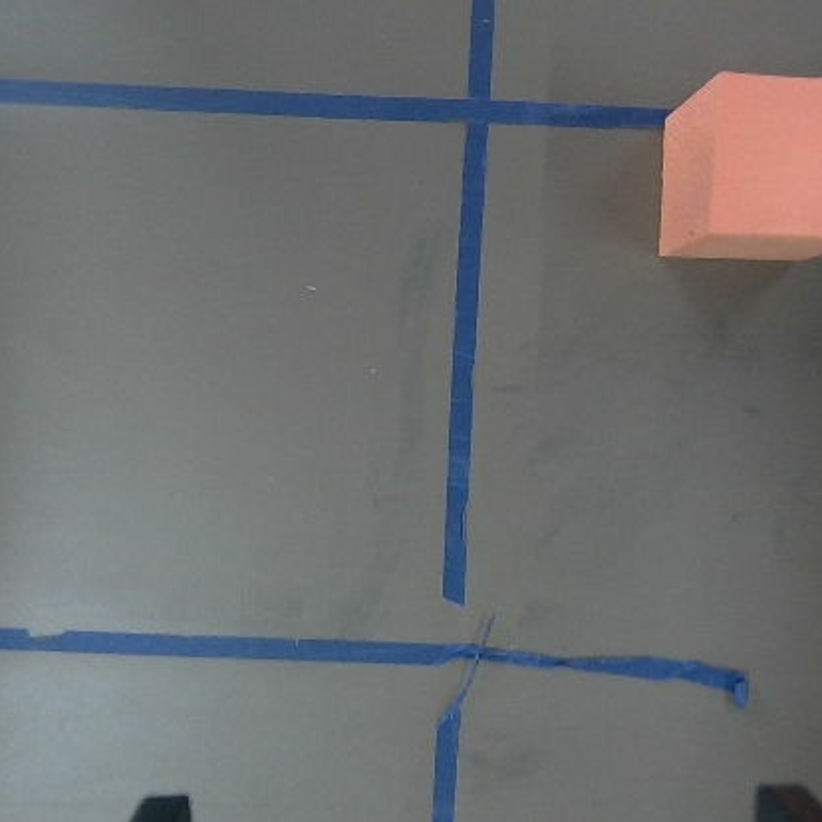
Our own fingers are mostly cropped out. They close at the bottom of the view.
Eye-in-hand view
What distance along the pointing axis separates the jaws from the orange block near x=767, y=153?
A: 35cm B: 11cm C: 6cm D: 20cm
D
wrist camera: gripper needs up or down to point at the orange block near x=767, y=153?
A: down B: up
B
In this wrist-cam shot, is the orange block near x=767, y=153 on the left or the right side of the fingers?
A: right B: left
A
